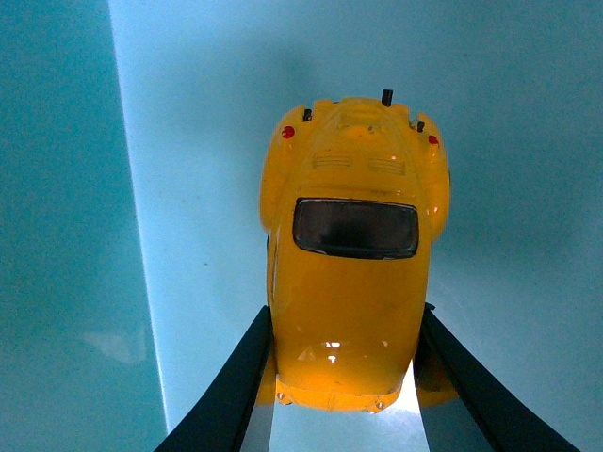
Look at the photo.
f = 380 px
Prompt: The surface at (425, 384) is how far from the camera in mm? No need to be exact.
Response: The camera is 82 mm from the surface at (425, 384).

Prompt: 190 mm — is the surface at (296, 151) closer than that to the camera? (yes/no)
Response: Yes.

Prompt: How far is the surface at (239, 417) from the surface at (134, 51) in mm? No need to be exact.
Response: About 138 mm, straight-line.

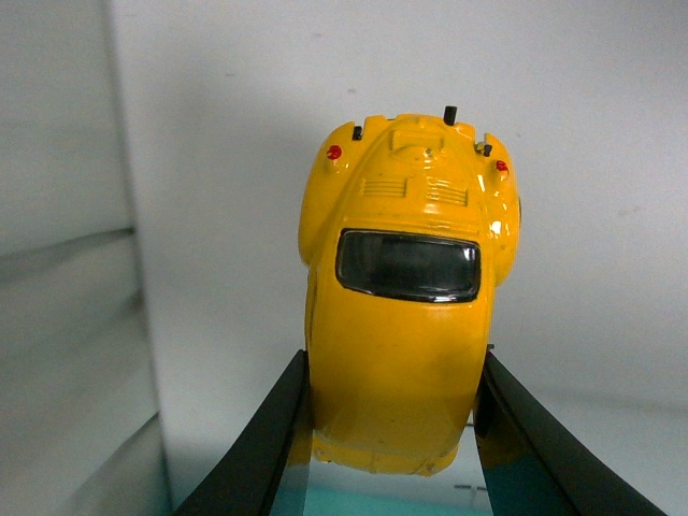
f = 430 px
Prompt: The surface at (357, 180) is how far from the camera in mm? No need to be exact.
Response: The camera is 81 mm from the surface at (357, 180).

Prompt: 100 mm — is the surface at (684, 321) closer than that to the camera? (yes/no)
Response: No.

Prompt: How far is the surface at (473, 230) from the surface at (402, 145) in mm? No need to be exact.
Response: About 21 mm, straight-line.

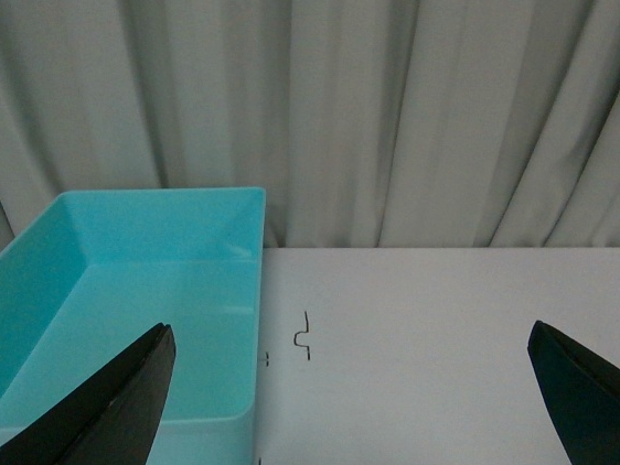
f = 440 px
Prompt: The surface at (501, 462) is how far from the camera in mm? No need to be exact.
Response: The camera is 348 mm from the surface at (501, 462).

Prompt: 300 mm — is the surface at (20, 355) closer than that to the camera? (yes/no)
Response: No.

Prompt: How far is the surface at (393, 227) from the surface at (291, 443) in mm? No need to be exact.
Response: About 276 mm, straight-line.

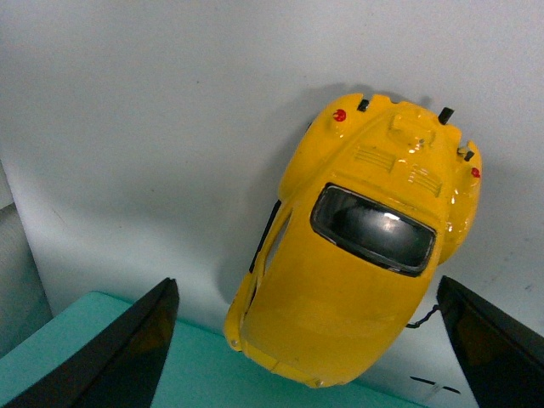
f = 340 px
Prompt: The surface at (148, 127) is how far from the camera in mm? No need to be exact.
Response: The camera is 120 mm from the surface at (148, 127).

Prompt: 60 mm — is the surface at (458, 138) closer than that to the camera? (yes/no)
Response: No.

Prompt: How far is the surface at (148, 127) from the surface at (366, 390) in mm? No need to be exact.
Response: About 142 mm, straight-line.

